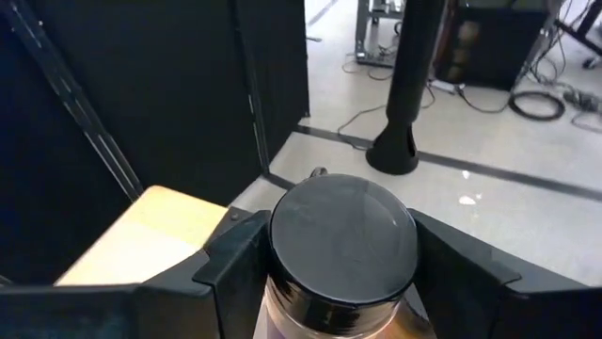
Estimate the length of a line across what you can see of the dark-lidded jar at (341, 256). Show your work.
True size ~ 4.1 cm
Edge pixels: (270, 251), (417, 263)
Apparent size = sqrt((417 - 270)**2 + (263 - 251)**2) = 147 px
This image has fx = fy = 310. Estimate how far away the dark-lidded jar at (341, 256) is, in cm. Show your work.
Distance from the camera = focal length * true size / apparent size = 310 * 4.1 / 147 = 8.6 cm
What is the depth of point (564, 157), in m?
1.515
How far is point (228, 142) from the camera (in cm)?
116.1
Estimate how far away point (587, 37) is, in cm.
218.1
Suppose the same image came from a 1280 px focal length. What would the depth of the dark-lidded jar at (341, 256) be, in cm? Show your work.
Distance from the camera = focal length * true size / apparent size = 1280 * 4.1 / 147 = 35.7 cm
